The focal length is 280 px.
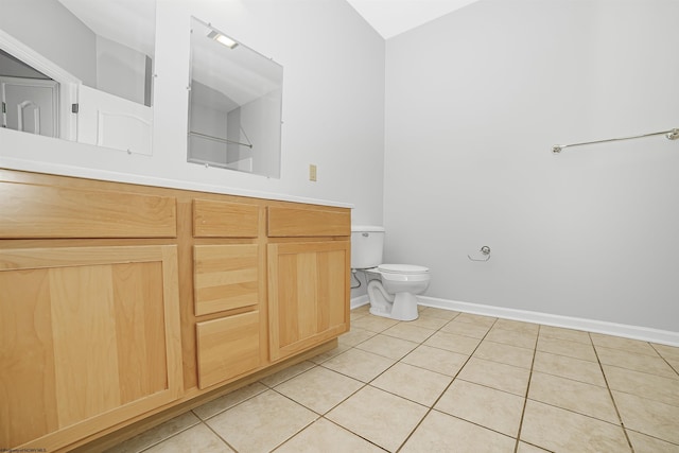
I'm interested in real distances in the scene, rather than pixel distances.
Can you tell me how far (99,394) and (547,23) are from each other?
3.00 metres

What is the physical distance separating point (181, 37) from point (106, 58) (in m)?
0.35

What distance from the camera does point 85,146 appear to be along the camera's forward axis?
3.61 ft

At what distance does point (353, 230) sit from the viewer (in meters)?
2.06

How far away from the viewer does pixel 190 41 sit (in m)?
1.38

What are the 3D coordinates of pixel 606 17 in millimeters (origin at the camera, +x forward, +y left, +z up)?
(1789, -1678, 1315)

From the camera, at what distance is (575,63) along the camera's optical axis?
1883 mm

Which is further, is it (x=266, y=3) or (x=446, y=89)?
(x=446, y=89)

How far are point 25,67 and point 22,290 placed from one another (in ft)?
2.87

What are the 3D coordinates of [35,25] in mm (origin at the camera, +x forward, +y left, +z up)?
(1002, 1071, 706)

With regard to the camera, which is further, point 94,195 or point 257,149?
point 257,149

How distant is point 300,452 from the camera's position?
2.72 ft

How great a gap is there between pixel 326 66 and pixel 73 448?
7.48ft

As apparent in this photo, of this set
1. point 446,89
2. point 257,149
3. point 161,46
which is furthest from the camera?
point 446,89

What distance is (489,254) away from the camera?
7.11ft

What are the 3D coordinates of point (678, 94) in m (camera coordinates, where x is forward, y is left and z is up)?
(1.62, -1.93, 0.75)

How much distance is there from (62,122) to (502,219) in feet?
8.23

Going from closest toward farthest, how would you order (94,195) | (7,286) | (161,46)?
(7,286) → (94,195) → (161,46)

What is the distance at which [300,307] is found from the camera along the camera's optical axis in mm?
1223

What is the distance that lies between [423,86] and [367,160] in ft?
2.68

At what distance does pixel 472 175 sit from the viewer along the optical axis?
7.38 feet

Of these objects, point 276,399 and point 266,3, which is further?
point 266,3

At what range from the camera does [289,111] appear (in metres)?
1.83
